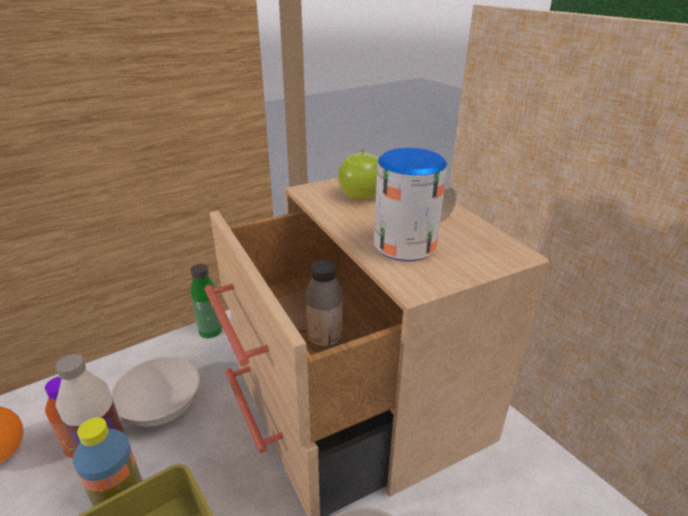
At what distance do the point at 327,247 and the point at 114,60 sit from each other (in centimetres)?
60.4

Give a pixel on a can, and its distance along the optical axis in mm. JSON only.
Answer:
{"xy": [408, 203], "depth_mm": 502}

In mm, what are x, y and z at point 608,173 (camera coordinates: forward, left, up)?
(875, -481, 154)

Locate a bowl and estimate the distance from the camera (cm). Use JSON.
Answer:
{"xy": [156, 390], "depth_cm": 78.3}

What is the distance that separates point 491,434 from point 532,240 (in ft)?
1.68

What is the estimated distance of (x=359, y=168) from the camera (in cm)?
64.2

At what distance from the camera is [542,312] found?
1.09 meters

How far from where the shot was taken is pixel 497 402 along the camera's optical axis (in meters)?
0.65

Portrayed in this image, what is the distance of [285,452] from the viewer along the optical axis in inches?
25.07

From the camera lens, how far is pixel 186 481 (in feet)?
2.03

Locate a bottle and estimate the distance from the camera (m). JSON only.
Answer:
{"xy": [104, 461], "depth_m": 0.562}

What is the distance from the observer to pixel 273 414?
64.3 cm

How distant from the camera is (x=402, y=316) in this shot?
65.1 centimetres

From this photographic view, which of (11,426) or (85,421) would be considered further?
(11,426)

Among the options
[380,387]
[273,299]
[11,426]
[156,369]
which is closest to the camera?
[273,299]

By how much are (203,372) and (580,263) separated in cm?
76.0

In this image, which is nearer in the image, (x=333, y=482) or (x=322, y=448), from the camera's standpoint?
(x=333, y=482)

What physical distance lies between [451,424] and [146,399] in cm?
47.8

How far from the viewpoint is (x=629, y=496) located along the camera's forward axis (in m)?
1.05

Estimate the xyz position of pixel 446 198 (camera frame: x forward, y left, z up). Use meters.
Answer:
(0.610, -0.130, 0.076)
